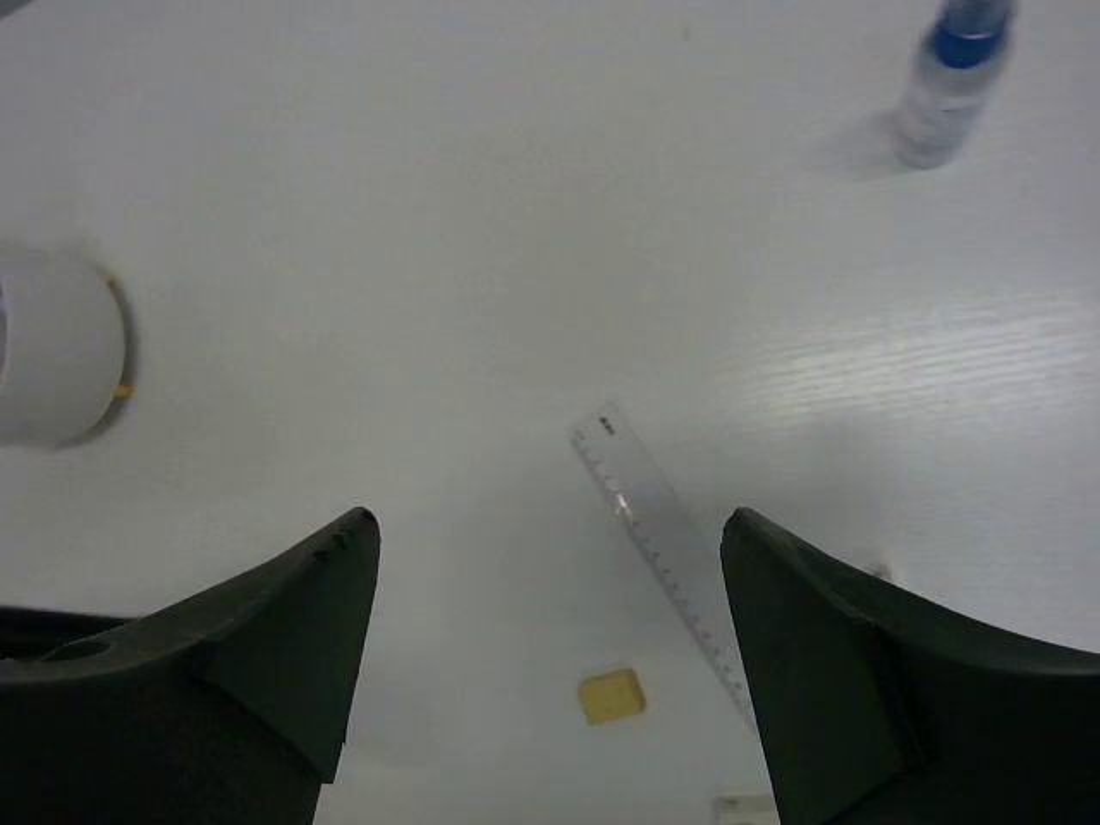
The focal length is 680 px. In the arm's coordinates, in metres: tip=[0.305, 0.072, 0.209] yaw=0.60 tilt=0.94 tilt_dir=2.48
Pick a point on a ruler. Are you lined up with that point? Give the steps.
Ruler: pixel (640, 494)
Going straight down, the gripper lands at: (718, 473)
Offset right in the picture ≈ -0.042 m
Offset up in the picture ≈ -0.011 m
Picture right, in the arm's axes = (cos(yaw), sin(yaw)) = (cos(0.60), sin(0.60)) = (0.825, 0.565)
Picture up, in the arm's axes = (-sin(yaw), cos(yaw)) = (-0.565, 0.825)
Move = offset right · picture right + offset up · picture up = -0.042 · (0.825, 0.565) + (-0.011) · (-0.565, 0.825) = (-0.028, -0.033) m
New position = tip + move = (0.305, 0.072) + (-0.028, -0.033) = (0.277, 0.039) m
Length of the move = √((-0.028)² + (-0.033)²) = 0.043 m
Lined up (within 0.02 m)? 0.043 ≥ 0.02, so no
